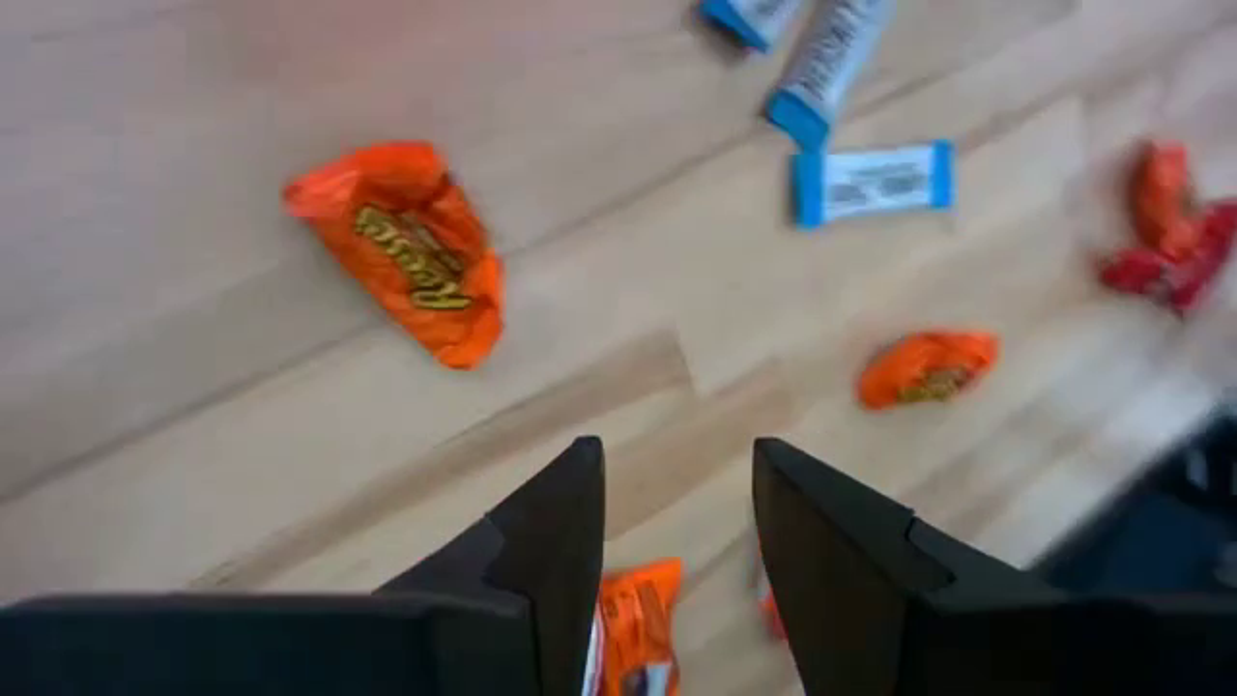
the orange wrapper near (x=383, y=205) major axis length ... 7 centimeters.
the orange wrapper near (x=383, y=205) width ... 5 centimeters.
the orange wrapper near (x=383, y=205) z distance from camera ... 20 centimeters.
